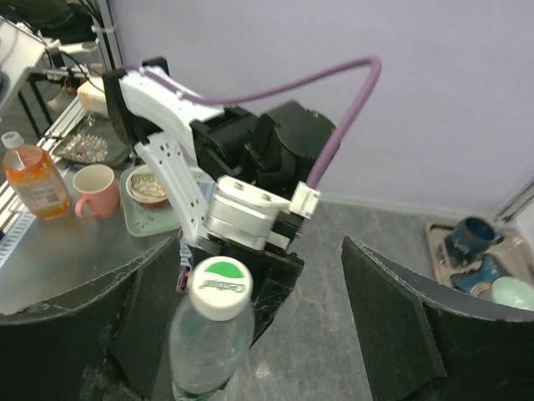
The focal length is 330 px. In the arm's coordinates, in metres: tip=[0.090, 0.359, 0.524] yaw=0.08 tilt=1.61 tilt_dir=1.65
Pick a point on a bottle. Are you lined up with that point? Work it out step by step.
Bottle: at (212, 326)
Spot straight below the gripper: (253, 286)
Gap right in the picture ≈ -0.021 m
Gap up in the picture ≈ -0.014 m
Picture right, in the arm's axes = (cos(yaw), sin(yaw)) = (cos(0.08), sin(0.08)) = (0.997, 0.080)
Picture up, in the arm's axes = (-sin(yaw), cos(yaw)) = (-0.080, 0.997)
Move = gap right × picture right + gap up × picture up = -0.021 × (0.997, 0.080) + (-0.014) × (-0.080, 0.997) = (-0.020, -0.016) m
Target = tip + move = (0.090, 0.359) + (-0.020, -0.016) = (0.070, 0.343) m
Length of the move = √((-0.020)² + (-0.016)²) = 0.026 m
Lined up (within 0.02 m)? 0.026 ≥ 0.02, so no
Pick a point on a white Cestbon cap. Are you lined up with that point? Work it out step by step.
White Cestbon cap: at (221, 280)
Spot straight below the gripper: (253, 286)
Gap right in the picture ≈ -0.018 m
Gap up in the picture ≈ 0.002 m
Picture right, in the arm's axes = (cos(yaw), sin(yaw)) = (cos(0.08), sin(0.08)) = (0.997, 0.080)
Picture up, in the arm's axes = (-sin(yaw), cos(yaw)) = (-0.080, 0.997)
Move = gap right × picture right + gap up × picture up = -0.018 × (0.997, 0.080) + 0.002 × (-0.080, 0.997) = (-0.018, 0.001) m
Target = tip + move = (0.090, 0.359) + (-0.018, 0.001) = (0.072, 0.360) m
Length of the move = √((-0.018)² + 0.001²) = 0.018 m
Lined up (within 0.02 m)? 0.018 < 0.02, so yes
